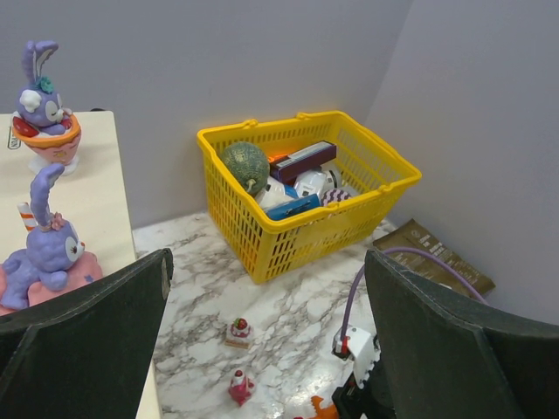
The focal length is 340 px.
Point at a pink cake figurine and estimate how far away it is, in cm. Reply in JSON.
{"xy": [241, 388], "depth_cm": 56.8}
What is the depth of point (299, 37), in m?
0.745
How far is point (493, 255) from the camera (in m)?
0.874
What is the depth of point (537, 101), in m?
0.713
